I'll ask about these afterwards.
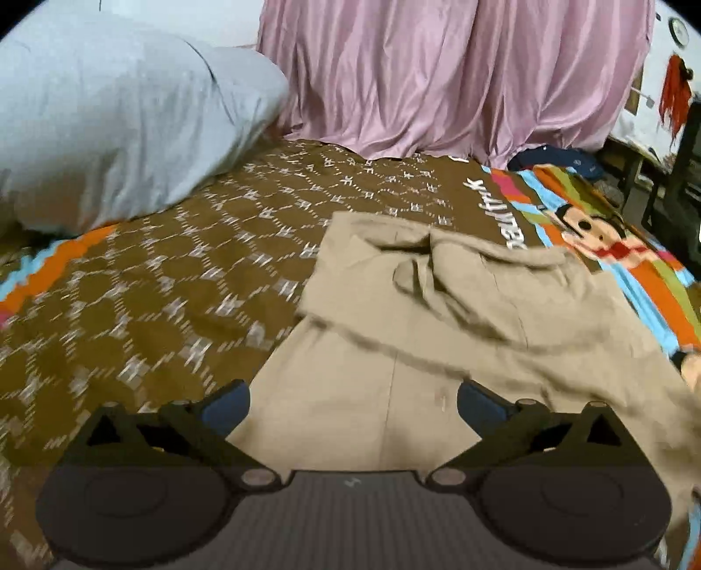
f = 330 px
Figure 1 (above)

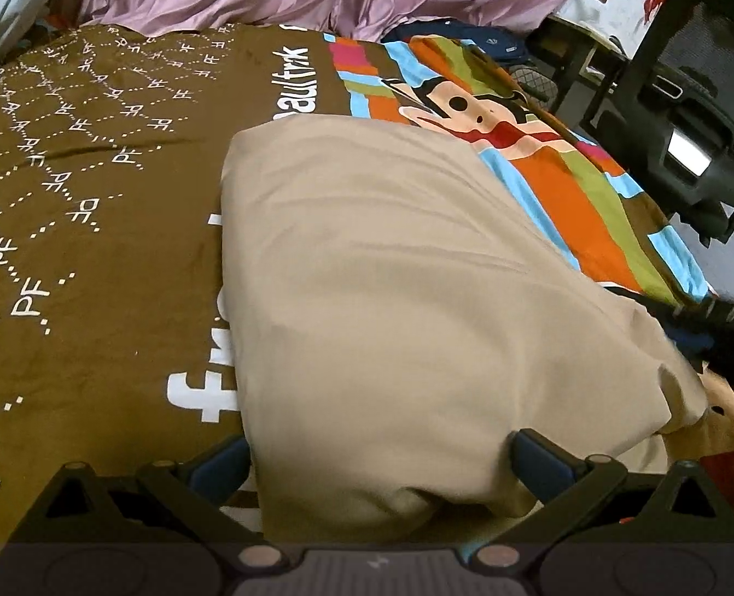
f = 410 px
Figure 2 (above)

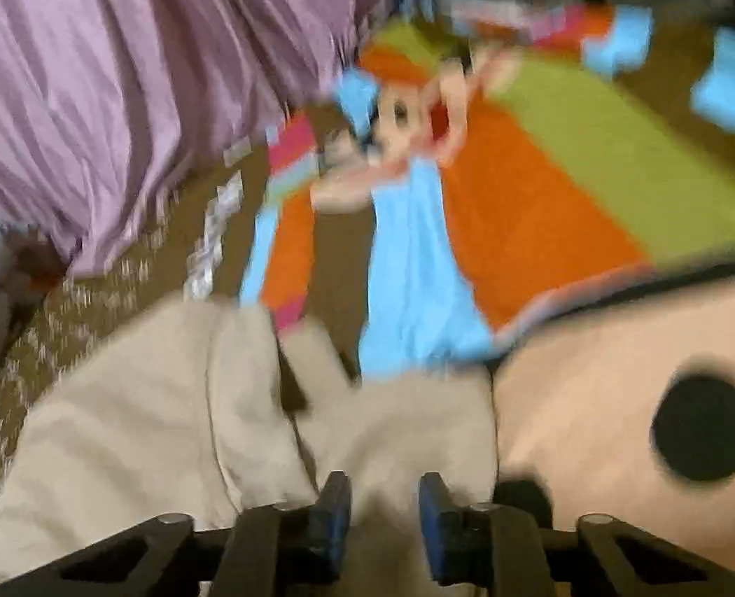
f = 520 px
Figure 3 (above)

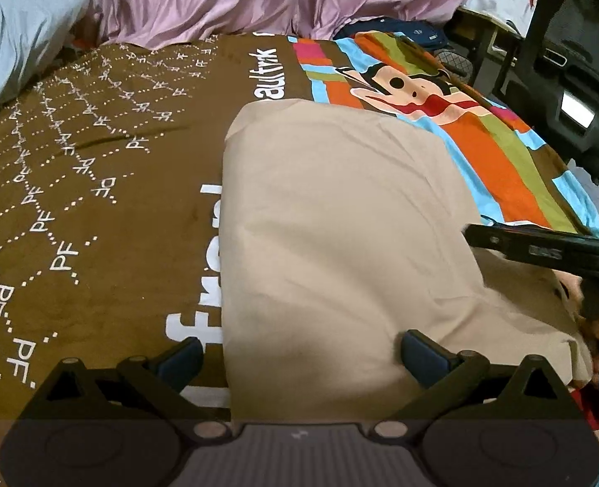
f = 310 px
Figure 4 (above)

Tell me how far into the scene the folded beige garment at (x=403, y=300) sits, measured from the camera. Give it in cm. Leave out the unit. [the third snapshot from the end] 15.7
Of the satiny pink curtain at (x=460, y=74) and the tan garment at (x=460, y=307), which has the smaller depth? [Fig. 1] tan garment
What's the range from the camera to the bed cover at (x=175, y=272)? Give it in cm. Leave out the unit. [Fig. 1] 38.9
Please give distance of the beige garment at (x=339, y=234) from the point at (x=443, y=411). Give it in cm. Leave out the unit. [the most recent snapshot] 10.6
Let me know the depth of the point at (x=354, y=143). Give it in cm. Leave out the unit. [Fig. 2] 23.1
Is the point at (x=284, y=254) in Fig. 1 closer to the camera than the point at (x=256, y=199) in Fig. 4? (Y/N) N
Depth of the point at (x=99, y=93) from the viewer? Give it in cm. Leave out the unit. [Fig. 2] 41.8
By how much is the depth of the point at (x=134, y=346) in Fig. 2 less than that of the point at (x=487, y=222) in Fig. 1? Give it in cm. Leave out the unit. 44.6
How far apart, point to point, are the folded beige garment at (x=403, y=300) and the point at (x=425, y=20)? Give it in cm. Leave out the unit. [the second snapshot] 130.0
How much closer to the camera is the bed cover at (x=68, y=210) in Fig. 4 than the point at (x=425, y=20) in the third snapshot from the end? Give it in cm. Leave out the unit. 82.5
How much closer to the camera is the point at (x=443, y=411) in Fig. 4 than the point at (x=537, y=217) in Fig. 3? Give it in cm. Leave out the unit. 22.4
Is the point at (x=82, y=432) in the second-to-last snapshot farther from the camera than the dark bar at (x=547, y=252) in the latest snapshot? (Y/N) Y
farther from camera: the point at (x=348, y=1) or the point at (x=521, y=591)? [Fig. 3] point at (x=348, y=1)
